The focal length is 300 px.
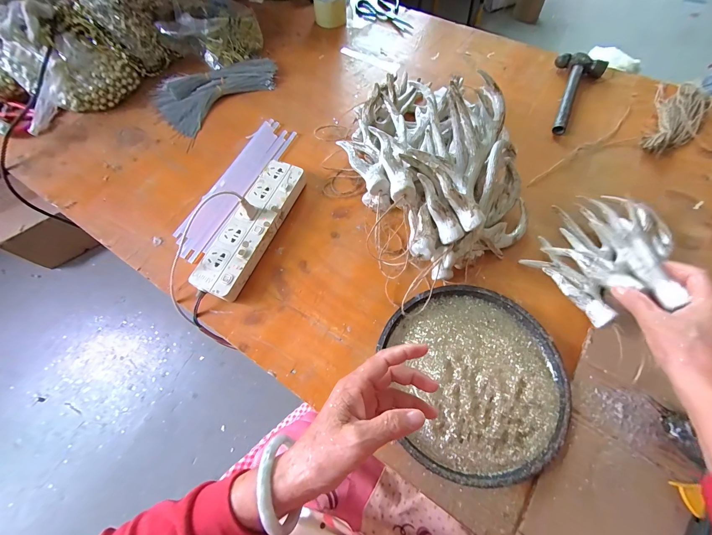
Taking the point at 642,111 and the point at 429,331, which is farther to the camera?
the point at 642,111

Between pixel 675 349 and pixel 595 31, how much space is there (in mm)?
2584

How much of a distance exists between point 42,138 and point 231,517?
80.5 centimetres

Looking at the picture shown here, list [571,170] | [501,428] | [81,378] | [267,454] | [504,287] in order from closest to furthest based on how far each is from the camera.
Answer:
[267,454]
[501,428]
[504,287]
[571,170]
[81,378]

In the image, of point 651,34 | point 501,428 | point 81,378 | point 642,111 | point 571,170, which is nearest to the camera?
point 501,428

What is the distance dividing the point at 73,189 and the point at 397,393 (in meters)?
0.694

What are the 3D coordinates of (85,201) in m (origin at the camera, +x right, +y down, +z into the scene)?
(-0.497, -0.122, 0.555)

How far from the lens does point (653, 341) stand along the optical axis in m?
0.297

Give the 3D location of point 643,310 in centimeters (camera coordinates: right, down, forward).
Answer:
(29.9, 4.4, 31.4)

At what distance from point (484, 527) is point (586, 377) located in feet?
0.704

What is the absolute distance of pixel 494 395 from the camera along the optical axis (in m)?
0.379

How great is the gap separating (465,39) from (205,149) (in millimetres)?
682

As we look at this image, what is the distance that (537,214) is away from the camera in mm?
499

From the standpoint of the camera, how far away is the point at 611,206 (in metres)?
0.484

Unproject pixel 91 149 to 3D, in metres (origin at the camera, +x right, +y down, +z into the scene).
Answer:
(-0.535, -0.238, 0.612)

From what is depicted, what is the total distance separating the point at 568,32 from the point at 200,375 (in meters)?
2.802

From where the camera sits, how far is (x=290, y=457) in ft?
0.792

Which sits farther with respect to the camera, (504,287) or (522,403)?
(504,287)

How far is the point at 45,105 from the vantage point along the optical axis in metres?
0.606

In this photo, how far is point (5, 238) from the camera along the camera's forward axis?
1.047 m

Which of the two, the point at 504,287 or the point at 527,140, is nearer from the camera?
the point at 504,287

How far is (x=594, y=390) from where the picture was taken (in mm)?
377

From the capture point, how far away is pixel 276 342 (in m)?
0.428
